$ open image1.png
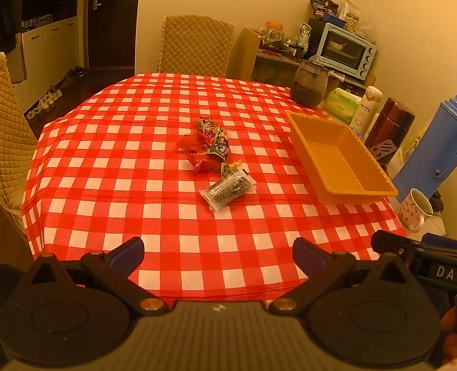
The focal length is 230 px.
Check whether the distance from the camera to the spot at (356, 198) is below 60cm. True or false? true
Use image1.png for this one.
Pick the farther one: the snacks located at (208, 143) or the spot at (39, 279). the snacks located at (208, 143)
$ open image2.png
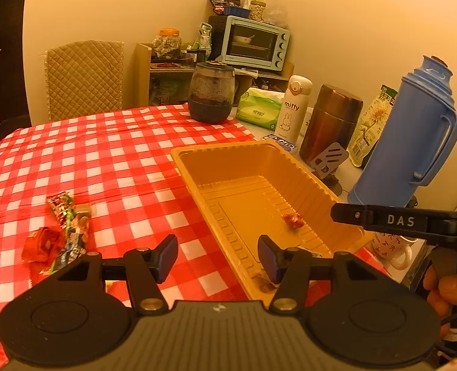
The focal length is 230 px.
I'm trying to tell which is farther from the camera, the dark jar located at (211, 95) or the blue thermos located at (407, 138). the dark jar
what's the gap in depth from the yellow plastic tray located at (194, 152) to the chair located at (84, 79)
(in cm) roughly 52.6cm
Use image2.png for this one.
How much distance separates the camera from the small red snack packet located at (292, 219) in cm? roughly 34.8cm
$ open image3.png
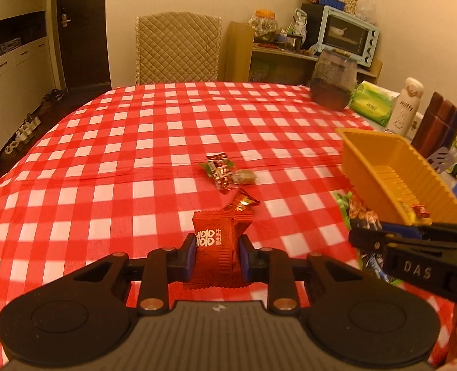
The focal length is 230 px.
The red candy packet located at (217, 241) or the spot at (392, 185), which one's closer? the red candy packet located at (217, 241)
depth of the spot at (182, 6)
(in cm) roughly 97.3cm
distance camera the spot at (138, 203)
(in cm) roughly 26.5cm
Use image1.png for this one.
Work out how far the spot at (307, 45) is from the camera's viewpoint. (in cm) roughly 125.1cm
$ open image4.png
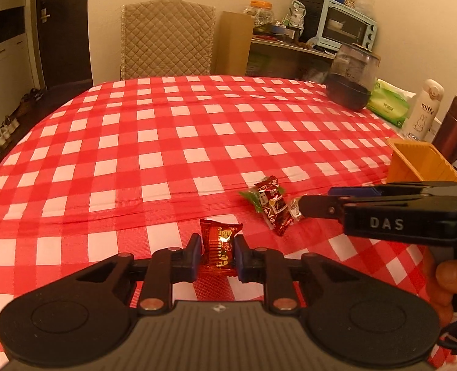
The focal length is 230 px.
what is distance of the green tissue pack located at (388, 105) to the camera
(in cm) roughly 51.3cm
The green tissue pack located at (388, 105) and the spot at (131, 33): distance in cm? roughly 100.8cm
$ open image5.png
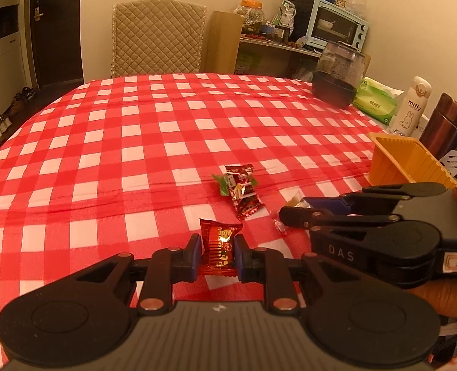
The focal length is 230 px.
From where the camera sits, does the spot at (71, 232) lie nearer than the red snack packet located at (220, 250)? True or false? false
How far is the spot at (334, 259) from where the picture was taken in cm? roughly 12.8cm
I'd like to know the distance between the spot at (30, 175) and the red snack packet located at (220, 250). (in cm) roughly 24.8cm
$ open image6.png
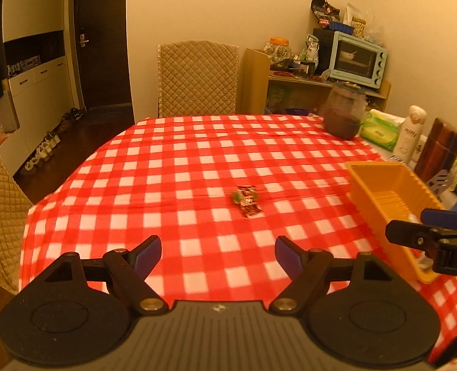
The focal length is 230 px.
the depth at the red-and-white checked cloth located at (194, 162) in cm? roughly 47.7cm
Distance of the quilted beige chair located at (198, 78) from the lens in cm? roughly 110.8cm
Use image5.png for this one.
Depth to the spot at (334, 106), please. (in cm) roughly 51.3cm
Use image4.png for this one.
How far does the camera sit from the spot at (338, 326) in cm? roughly 4.7cm
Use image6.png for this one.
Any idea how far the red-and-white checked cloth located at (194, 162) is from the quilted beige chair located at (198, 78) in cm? roughly 82.2cm
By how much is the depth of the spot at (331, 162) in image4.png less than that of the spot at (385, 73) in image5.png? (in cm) 68.3cm
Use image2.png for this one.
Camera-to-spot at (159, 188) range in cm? roughly 37.3cm
